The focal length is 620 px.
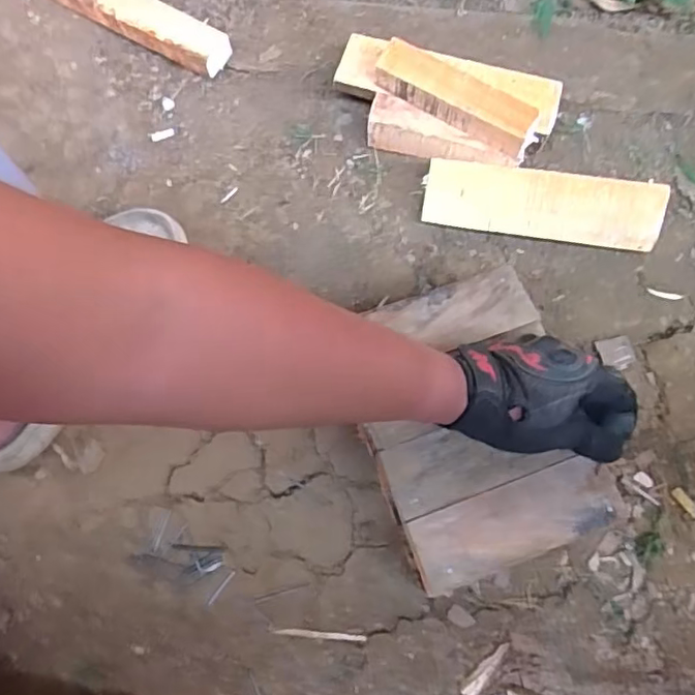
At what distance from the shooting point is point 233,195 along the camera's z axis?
0.691 metres

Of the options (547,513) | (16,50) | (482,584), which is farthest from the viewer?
(16,50)

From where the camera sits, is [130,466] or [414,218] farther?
[414,218]

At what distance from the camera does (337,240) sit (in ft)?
2.214

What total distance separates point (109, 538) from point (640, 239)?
60.0 cm

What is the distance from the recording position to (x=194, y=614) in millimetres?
555

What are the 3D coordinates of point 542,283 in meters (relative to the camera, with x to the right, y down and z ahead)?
(0.204, -0.067, 0.645)

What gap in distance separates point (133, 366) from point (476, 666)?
422 millimetres

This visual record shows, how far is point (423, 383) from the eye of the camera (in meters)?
0.413

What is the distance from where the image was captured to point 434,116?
0.658 metres

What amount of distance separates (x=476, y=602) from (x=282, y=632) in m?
0.176

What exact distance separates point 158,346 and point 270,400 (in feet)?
0.272

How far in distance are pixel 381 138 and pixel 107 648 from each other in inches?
22.59

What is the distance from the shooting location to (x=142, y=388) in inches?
11.84

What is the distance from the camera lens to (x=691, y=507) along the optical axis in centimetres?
57.5

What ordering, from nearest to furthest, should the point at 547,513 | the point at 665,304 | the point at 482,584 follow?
the point at 547,513
the point at 482,584
the point at 665,304

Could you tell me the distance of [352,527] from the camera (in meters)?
0.579

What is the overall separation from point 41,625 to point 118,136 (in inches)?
20.67

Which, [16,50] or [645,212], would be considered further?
[16,50]

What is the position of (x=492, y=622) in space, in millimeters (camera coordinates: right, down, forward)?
(130, 245, 549)

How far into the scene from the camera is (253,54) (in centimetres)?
73.3

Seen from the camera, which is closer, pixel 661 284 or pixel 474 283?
pixel 474 283

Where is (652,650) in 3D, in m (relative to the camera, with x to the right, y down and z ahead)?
(0.266, 0.264, 0.537)
